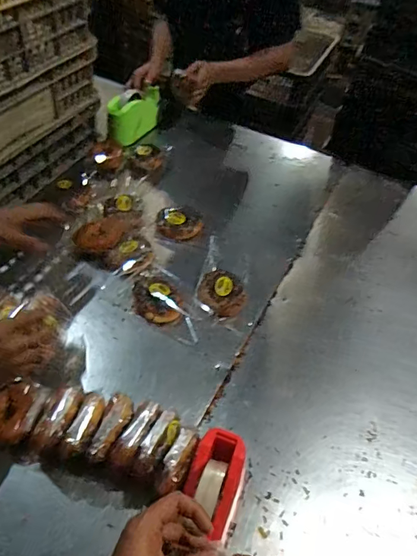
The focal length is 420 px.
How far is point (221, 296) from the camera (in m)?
0.801
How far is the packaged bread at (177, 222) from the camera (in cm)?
96.3
